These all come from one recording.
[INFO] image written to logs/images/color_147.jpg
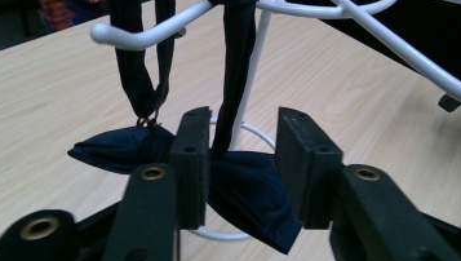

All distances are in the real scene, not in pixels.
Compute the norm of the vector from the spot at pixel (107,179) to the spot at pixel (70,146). The spot at pixel (107,179) and the spot at pixel (70,146) sit about 5.6 cm from each other.
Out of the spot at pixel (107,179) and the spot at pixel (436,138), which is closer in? Of the spot at pixel (107,179) and the spot at pixel (436,138), the shallower in depth is the spot at pixel (107,179).
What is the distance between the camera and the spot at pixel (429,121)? From the viewpoint of this photo, the spot at pixel (429,121) is 39.3 cm away.
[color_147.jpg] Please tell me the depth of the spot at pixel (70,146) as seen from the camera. Measured from the camera, the spot at pixel (70,146) is 27.4 cm away.
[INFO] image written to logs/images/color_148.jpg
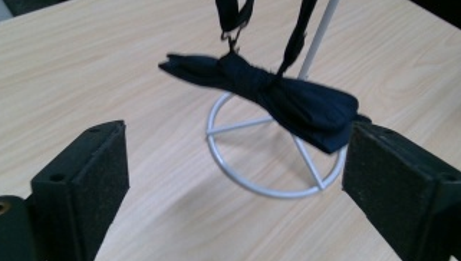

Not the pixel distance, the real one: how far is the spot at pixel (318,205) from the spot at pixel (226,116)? distance from the spot at pixel (318,205) to the spot at pixel (226,116) is roughly 12.2 cm
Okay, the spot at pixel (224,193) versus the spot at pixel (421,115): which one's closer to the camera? Of the spot at pixel (224,193) and the spot at pixel (421,115), the one in front from the camera's view is the spot at pixel (224,193).
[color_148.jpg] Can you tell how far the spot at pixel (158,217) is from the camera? Looking through the camera, the spot at pixel (158,217) is about 24.8 cm away.
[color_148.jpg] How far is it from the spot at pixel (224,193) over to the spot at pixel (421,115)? In the real scene, the spot at pixel (224,193) and the spot at pixel (421,115) are separated by 25.0 cm, point to point.
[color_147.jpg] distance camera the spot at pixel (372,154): From where the picture was taken, the spot at pixel (372,154) is about 33.5 cm away.
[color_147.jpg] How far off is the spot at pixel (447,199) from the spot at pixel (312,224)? As the crow flies, the spot at pixel (312,224) to the spot at pixel (447,199) is 31.8 cm.
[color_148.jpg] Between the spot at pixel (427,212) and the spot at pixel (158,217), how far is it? distance from the spot at pixel (158,217) to the spot at pixel (427,212) is roughly 21.0 cm
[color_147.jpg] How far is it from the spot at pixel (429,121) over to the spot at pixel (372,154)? The real-world distance between the spot at pixel (429,121) and the spot at pixel (372,154) is approximately 13.0 cm.
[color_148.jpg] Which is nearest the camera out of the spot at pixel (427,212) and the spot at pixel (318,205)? Measured from the camera, the closer of the spot at pixel (427,212) and the spot at pixel (318,205) is the spot at pixel (427,212).
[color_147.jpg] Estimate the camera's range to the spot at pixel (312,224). The range from the camera to the spot at pixel (312,224) is 8.4 cm.
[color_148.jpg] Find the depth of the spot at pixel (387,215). Along the camera's viewing axis, the spot at pixel (387,215) is 8.6 cm out.
